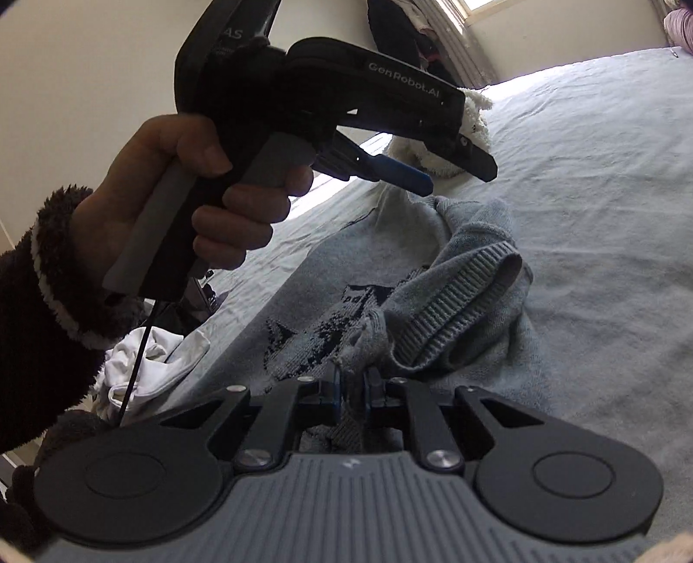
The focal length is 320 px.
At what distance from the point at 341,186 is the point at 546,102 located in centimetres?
51.8

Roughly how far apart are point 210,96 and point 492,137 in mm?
481

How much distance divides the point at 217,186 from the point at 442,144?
0.351ft

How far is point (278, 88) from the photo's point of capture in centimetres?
10.7

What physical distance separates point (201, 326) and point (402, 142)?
0.44 metres

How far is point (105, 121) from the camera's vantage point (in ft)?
3.90

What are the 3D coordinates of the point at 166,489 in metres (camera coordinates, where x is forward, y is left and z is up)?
(0.042, 0.032, -0.036)

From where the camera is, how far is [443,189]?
38.7 cm

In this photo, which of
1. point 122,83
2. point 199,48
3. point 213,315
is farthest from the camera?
point 122,83

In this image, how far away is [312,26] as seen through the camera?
5.713ft

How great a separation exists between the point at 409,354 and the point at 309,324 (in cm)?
16.1

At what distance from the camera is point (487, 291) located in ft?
0.45

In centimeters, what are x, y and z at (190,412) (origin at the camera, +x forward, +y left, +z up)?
(7.2, 4.1, -3.3)

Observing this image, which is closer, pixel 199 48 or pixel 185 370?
pixel 199 48

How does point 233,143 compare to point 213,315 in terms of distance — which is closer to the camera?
point 233,143

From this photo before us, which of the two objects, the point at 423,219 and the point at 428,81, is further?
the point at 423,219

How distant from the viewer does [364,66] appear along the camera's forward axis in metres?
0.10

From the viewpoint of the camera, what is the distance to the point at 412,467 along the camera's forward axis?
5.3 centimetres

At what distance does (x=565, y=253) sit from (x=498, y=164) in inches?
8.76

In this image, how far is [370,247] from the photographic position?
329 millimetres

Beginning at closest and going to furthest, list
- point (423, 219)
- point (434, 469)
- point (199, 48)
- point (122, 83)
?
point (434, 469) < point (199, 48) < point (423, 219) < point (122, 83)

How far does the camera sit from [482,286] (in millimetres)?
135

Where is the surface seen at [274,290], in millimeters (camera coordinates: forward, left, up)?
(434, 101, -4)
